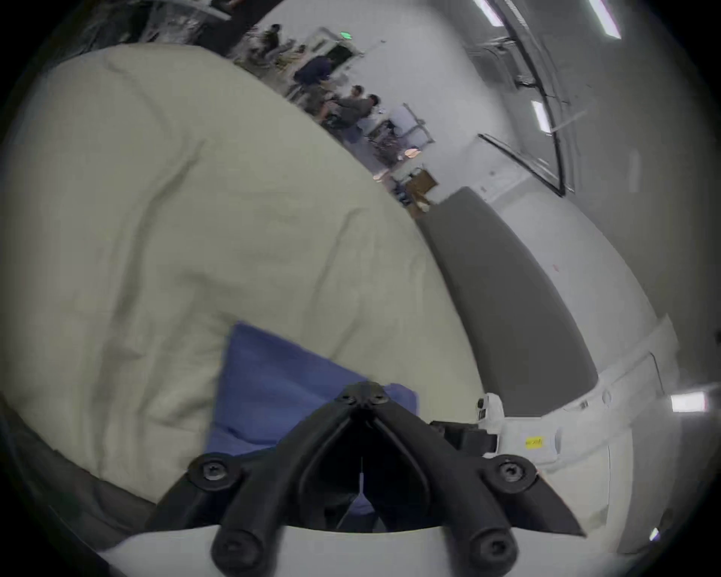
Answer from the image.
[INFO] farther from viewpoint point <540, 326> vs point <214, 337>: point <540, 326>
[INFO] Euclidean point <382, 196>–point <540, 326>: 1008 mm
[INFO] true distance point <202, 444> to point <214, 337>: 94 mm
[INFO] far object point <444, 247> vs point <212, 421>: point <444, 247>
